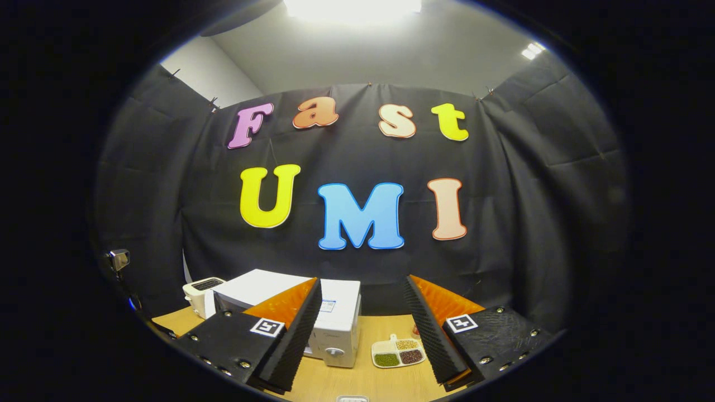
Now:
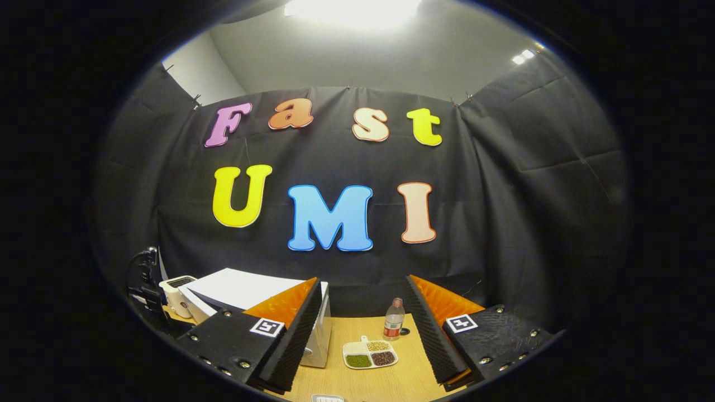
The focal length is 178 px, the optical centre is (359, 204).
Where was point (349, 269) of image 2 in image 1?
[381, 267]
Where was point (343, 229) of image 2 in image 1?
[375, 227]
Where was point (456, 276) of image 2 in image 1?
[485, 272]
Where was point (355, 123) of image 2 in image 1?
[381, 119]
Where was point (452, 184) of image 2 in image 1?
[481, 179]
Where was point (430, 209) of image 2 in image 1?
[461, 205]
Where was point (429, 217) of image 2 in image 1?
[460, 213]
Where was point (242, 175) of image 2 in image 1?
[269, 175]
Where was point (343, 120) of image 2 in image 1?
[368, 117]
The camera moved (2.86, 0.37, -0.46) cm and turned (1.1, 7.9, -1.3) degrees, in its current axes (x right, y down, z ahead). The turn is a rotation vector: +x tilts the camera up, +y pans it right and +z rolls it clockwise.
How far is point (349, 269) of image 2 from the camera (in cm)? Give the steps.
Same point in image 1: (381, 267)
Lens distortion: too large to triangulate
Depth ≈ 70.2 cm
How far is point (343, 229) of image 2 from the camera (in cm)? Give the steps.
Same point in image 1: (375, 227)
Lens distortion: small
Corrected for the turn = (375, 227) rotated by (-1.1, -7.9, 1.3) degrees = (350, 231)
Parallax in x = 350 - 343 = 7 px, too small to triangulate
Depth ≈ 72.3 cm
